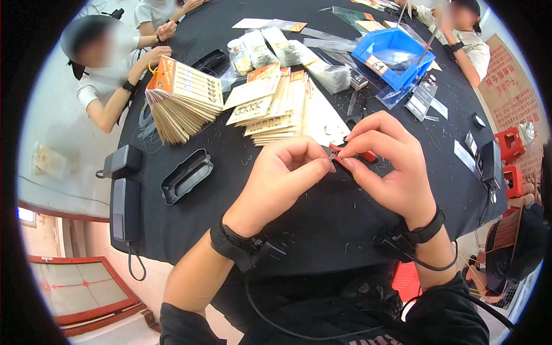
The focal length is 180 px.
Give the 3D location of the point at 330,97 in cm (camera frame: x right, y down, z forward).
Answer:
(8.0, -15.8, 28.9)

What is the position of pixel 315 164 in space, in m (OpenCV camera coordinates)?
(0.029, -0.019, 0.172)

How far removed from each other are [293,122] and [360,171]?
0.12 m

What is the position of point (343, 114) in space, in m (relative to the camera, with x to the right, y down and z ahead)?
(0.098, -0.120, 0.279)

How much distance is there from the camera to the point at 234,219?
18.4cm

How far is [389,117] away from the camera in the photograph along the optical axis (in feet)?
0.50

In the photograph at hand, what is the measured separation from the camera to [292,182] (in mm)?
172

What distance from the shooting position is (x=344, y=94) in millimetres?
289

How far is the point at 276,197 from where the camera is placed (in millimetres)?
174

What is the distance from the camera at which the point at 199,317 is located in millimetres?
204

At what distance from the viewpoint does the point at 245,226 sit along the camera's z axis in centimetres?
18.1

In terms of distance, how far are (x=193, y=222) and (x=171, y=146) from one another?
0.523 ft

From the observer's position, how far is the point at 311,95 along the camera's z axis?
0.27 metres

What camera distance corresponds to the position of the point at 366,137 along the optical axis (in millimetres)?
158
